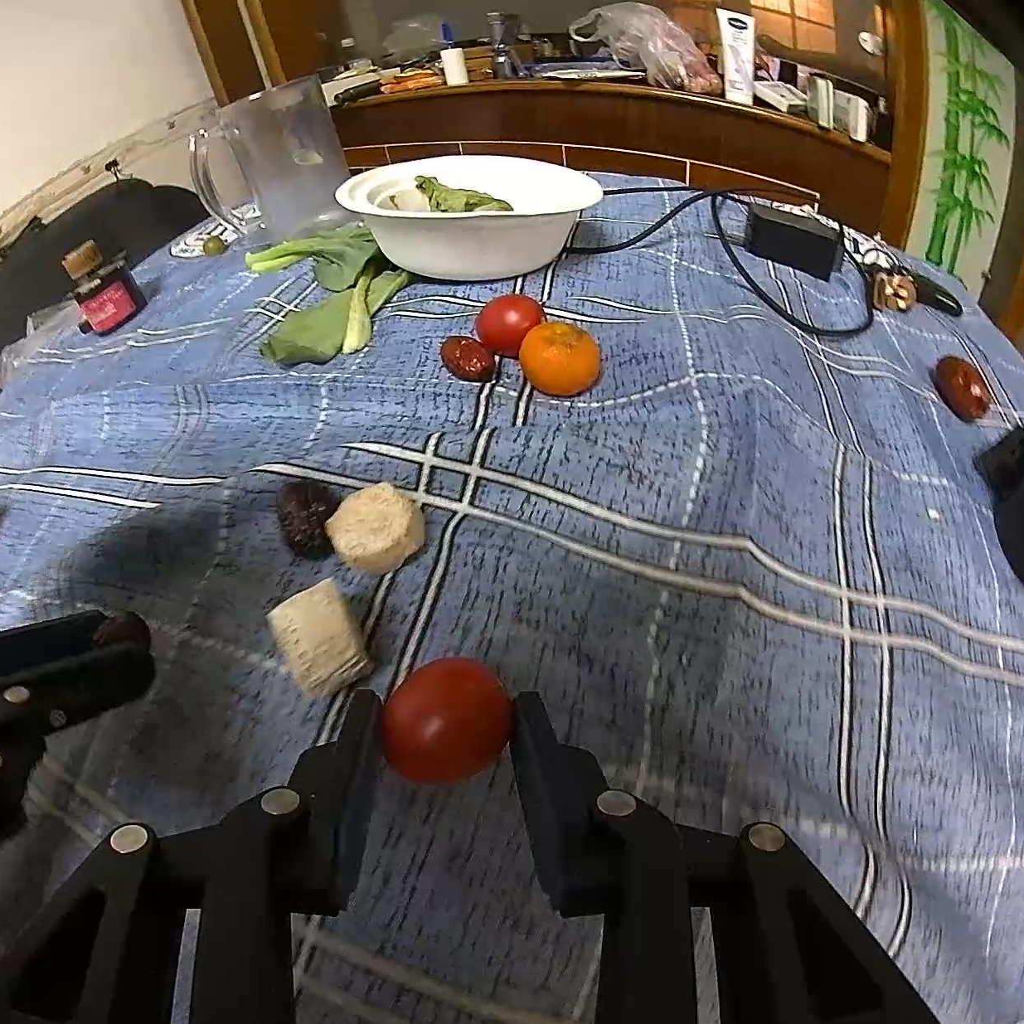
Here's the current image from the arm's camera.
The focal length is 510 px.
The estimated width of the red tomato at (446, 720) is 2.9 cm.
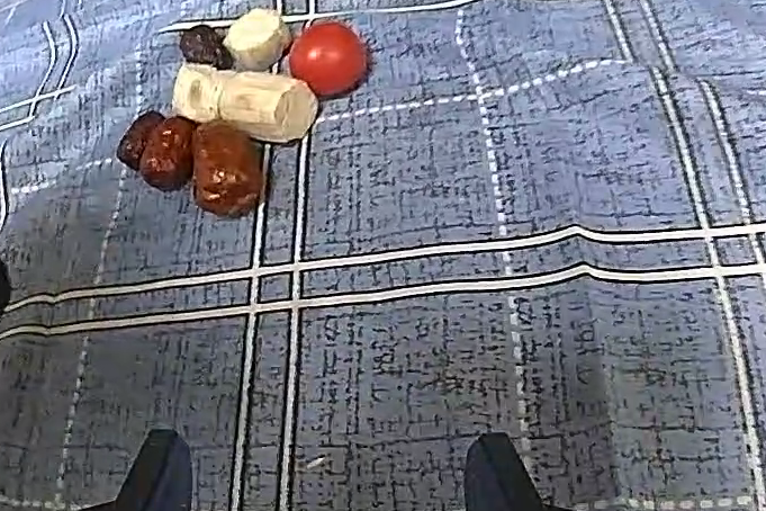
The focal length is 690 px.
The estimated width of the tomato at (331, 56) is 3.1 cm.
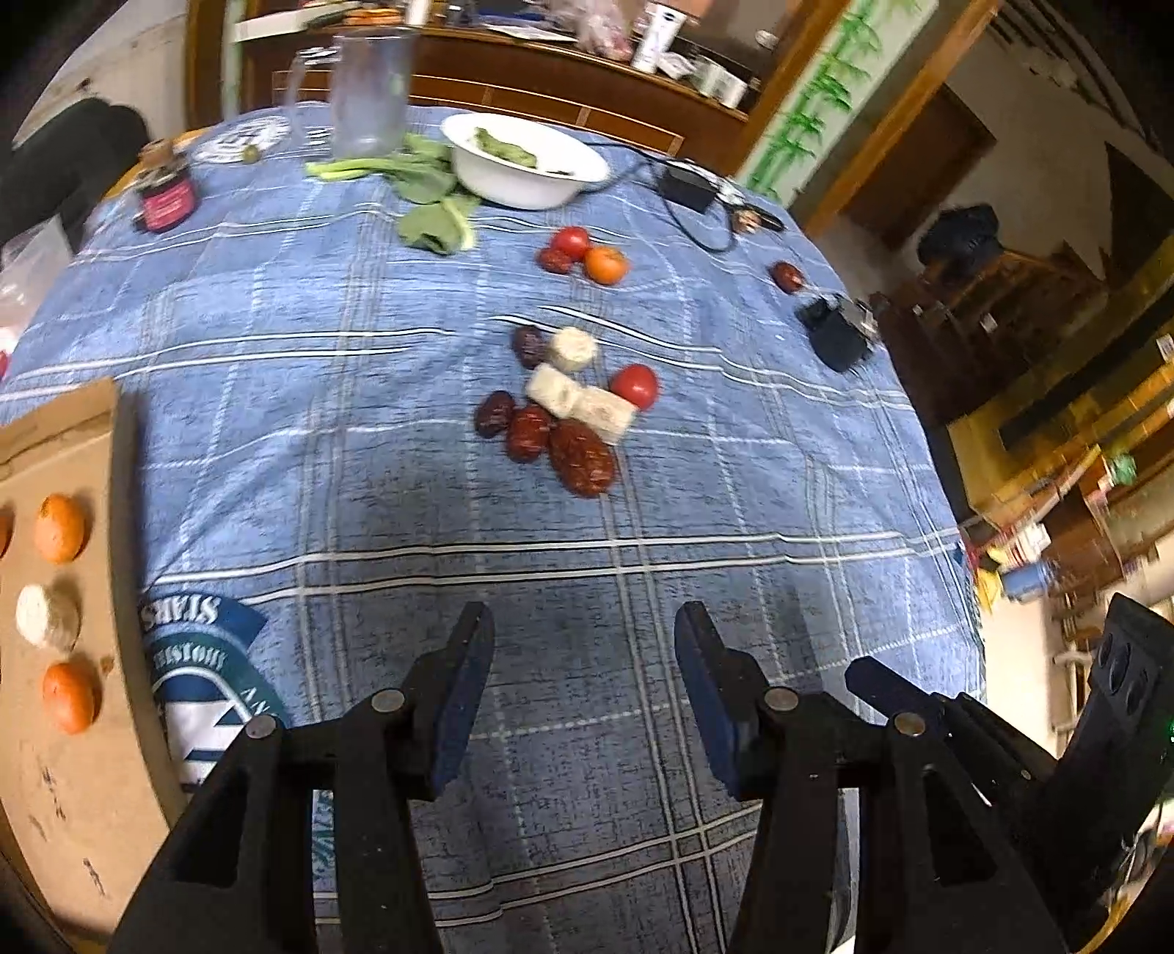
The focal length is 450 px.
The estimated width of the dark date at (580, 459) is 4.0 cm.
